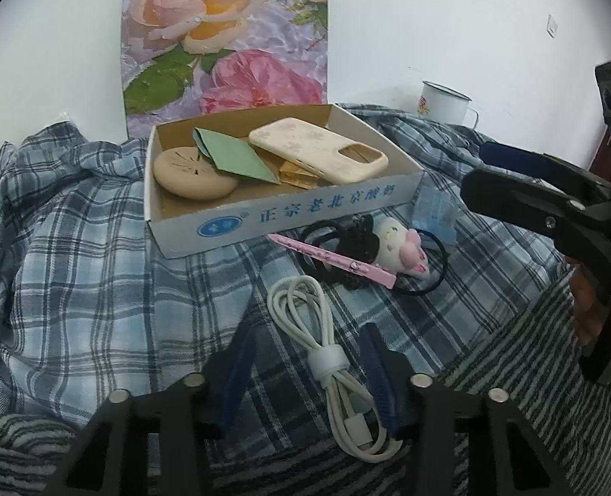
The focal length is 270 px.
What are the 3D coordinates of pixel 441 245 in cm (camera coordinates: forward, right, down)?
(18.9, 10.5, -0.3)

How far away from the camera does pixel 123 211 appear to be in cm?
20.9

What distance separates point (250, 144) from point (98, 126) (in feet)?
0.90

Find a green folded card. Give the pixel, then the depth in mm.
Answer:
[238, 158], 237 mm

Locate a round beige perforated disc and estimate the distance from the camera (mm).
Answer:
[192, 175], 198 mm

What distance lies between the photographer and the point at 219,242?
186mm

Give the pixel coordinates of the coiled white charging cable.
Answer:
[330,358]

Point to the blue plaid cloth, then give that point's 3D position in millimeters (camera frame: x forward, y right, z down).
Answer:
(90,280), at (159, -169, 23)

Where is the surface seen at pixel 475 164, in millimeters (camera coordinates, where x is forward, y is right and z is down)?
(308, 238, -120)

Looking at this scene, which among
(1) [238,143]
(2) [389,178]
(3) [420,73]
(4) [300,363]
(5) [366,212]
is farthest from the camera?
(3) [420,73]

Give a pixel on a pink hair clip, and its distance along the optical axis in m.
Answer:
(334, 260), 0.164 m

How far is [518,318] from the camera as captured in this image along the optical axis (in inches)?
5.92

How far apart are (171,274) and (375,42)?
511 millimetres

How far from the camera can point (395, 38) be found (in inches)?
15.13

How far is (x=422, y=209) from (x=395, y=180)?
0.111ft

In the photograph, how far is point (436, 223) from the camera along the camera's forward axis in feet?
0.64

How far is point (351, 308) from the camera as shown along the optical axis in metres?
0.17

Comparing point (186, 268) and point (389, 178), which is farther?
point (389, 178)

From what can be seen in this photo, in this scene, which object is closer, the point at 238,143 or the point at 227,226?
the point at 227,226

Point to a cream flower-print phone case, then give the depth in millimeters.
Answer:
[321, 149], 248 millimeters

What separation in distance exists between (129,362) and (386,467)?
148 millimetres

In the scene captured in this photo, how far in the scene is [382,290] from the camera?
0.18 meters

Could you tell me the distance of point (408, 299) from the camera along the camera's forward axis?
0.17 metres
